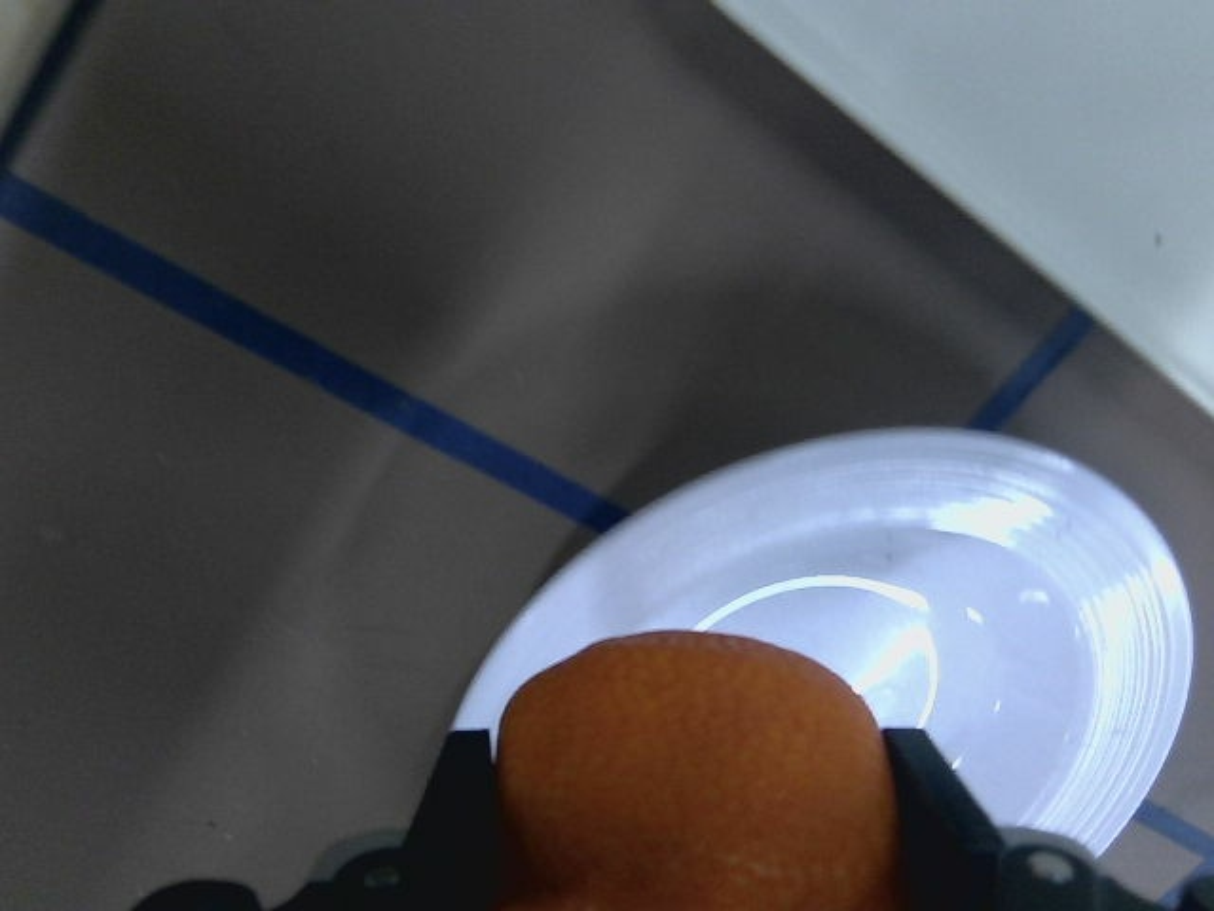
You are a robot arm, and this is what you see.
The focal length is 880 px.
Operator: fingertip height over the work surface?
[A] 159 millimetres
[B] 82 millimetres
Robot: B
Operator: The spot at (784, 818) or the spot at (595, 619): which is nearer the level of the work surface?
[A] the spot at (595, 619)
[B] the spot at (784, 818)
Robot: A
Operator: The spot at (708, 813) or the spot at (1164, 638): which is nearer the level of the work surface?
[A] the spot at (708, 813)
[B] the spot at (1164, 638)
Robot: B
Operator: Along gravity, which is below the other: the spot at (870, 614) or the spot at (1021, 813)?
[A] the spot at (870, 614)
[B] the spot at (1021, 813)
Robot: A
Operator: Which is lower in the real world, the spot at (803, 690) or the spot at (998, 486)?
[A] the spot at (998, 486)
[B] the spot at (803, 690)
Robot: A
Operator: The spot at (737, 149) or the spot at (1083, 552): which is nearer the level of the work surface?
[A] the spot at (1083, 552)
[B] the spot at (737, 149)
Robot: B
